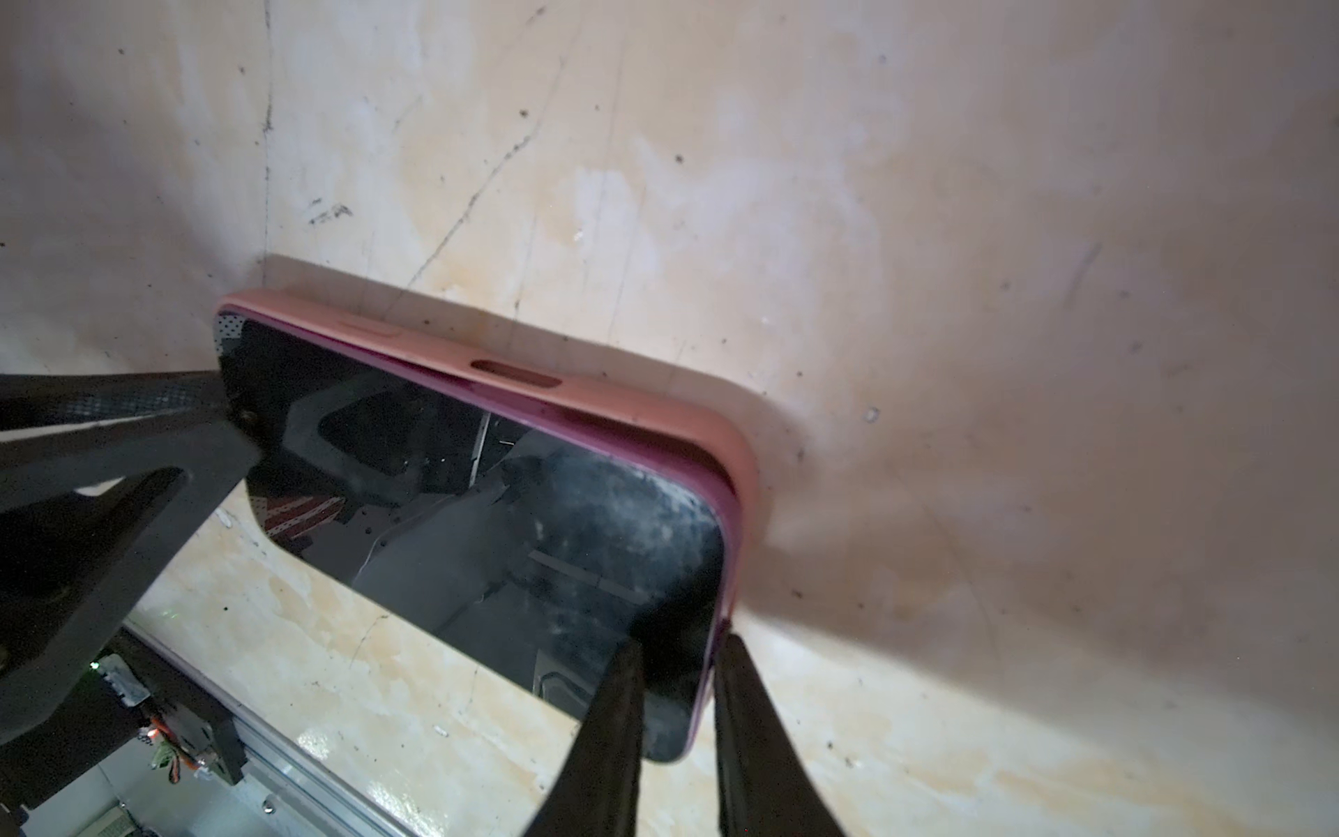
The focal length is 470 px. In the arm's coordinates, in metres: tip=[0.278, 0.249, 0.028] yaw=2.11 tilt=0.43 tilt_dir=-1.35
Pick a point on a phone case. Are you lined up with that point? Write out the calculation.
Phone case: at (639, 404)
Spot straight below the gripper: (673, 676)
Error right in the picture ≈ -0.012 m
Error up in the picture ≈ 0.049 m
Picture right, in the arm's axes = (cos(yaw), sin(yaw)) = (cos(2.11), sin(2.11)) = (-0.513, 0.858)
Picture up, in the arm's axes = (-sin(yaw), cos(yaw)) = (-0.858, -0.513)
Move = error right × picture right + error up × picture up = -0.012 × (-0.513, 0.858) + 0.049 × (-0.858, -0.513) = (-0.036, -0.035) m
Target = tip + move = (0.278, 0.249) + (-0.036, -0.035) = (0.242, 0.214) m
Length of the move = √((-0.036)² + (-0.035)²) = 0.050 m
Lined up (within 0.02 m)? 0.050 ≥ 0.02, so no
